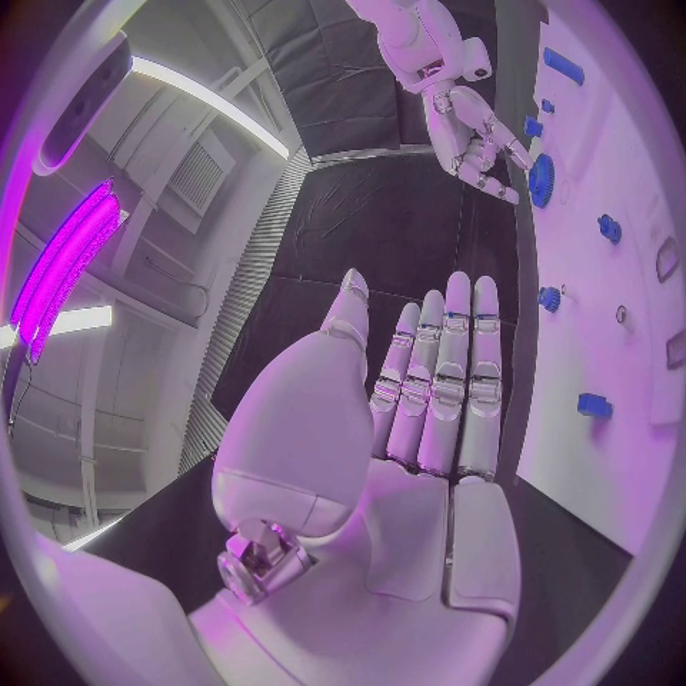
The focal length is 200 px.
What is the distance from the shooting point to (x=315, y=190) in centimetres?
113.5

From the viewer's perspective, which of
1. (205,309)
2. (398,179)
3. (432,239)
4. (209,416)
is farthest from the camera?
(205,309)

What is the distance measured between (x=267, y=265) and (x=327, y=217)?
46.2 centimetres

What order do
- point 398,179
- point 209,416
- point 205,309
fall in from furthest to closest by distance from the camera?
point 205,309 > point 209,416 > point 398,179

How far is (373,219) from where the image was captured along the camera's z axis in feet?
2.875

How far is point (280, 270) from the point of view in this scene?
1082 millimetres

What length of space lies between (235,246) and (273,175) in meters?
0.686

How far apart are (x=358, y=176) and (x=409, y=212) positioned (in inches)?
17.31

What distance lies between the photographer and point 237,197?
61.27 inches

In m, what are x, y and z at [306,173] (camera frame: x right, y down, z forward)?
(-0.305, -1.063, 1.256)

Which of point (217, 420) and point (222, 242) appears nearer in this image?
point (217, 420)

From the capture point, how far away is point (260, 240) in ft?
4.220

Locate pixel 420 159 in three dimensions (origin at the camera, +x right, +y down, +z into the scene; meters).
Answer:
(0.425, -0.845, 0.857)

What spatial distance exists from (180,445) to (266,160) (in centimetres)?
237.2

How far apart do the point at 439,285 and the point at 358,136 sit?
977 millimetres

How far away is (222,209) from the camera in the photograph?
153.1 centimetres

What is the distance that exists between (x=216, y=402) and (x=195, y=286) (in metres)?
1.001

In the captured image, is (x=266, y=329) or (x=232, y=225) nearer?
(x=266, y=329)

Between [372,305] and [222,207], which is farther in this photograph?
[222,207]

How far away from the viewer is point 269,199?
141.2 centimetres

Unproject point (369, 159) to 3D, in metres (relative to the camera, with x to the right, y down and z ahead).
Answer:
(0.149, -0.948, 1.011)

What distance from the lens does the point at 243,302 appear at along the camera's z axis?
1.188m

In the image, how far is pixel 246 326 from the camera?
110.5 centimetres
